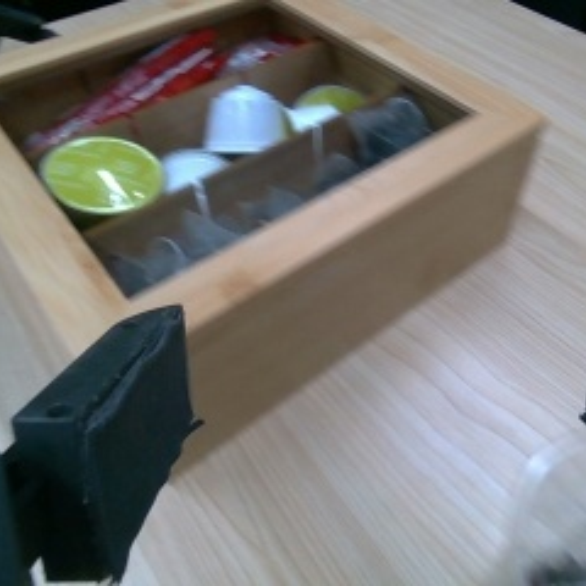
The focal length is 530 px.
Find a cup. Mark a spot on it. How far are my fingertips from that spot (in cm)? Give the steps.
Where the fingertips would meet: at (387, 333), depth ≈ 11.2 cm
Cup: at (245, 115), depth ≈ 28.1 cm
Forward = object depth - fingertip depth = 28.1 - 11.2 = 16.9 cm
Right of the fingertips ≈ -6.2 cm
Down from the fingertips ≈ -10.3 cm
Straight-line distance = √(forward² + right² + down²) = √(16.9² + (-6.2)² + (-10.3)²) = 20.7 cm
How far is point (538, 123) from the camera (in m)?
0.259
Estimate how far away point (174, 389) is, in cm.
8.7
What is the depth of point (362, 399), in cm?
25.5
